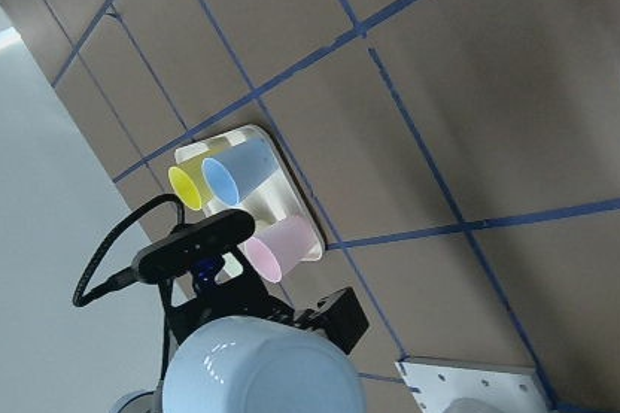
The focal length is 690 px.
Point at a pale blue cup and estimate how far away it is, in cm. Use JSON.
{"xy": [239, 167], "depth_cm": 92.6}
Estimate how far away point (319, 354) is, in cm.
33.8
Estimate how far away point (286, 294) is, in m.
1.191
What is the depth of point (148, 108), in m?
1.205
